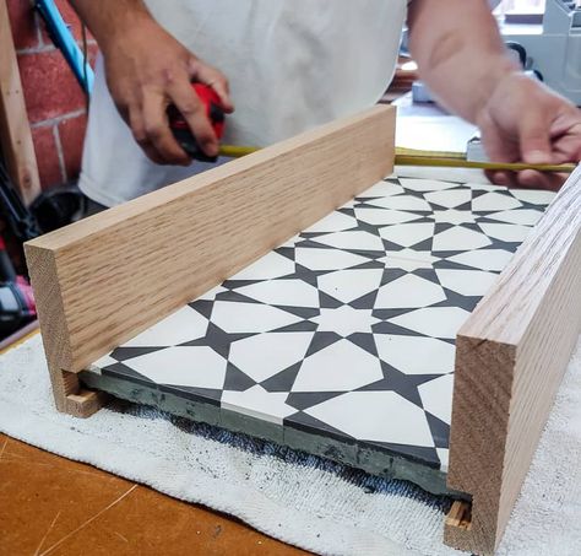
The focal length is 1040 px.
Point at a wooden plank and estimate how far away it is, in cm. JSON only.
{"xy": [195, 236], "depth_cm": 79.1}
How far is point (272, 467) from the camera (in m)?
0.662
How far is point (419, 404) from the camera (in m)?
0.667
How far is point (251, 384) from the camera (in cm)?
68.9
